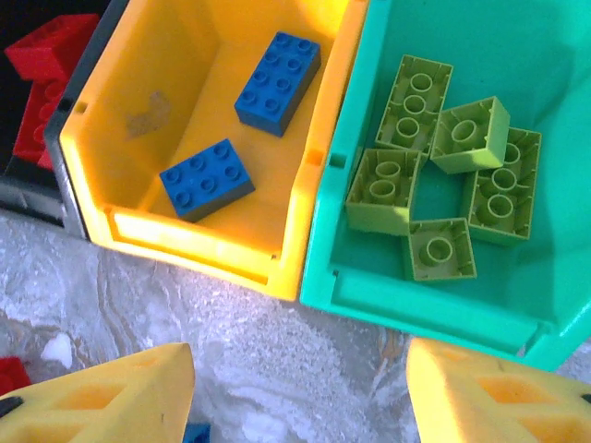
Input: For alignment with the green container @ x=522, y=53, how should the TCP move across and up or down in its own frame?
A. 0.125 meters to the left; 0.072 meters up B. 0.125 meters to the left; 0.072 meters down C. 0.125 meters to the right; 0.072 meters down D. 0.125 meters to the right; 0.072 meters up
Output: D.
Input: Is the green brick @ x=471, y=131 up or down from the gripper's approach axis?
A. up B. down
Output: A.
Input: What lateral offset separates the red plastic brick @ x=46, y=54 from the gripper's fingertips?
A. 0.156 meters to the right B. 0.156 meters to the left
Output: B.
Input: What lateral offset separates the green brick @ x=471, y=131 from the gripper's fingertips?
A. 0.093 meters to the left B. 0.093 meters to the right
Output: B.
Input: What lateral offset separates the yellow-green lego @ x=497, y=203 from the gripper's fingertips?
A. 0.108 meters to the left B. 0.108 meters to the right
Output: B.
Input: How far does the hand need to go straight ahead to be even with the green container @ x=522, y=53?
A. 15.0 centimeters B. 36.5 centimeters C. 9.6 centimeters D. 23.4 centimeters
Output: A.
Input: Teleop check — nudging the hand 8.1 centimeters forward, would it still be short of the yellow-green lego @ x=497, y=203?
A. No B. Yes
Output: B.
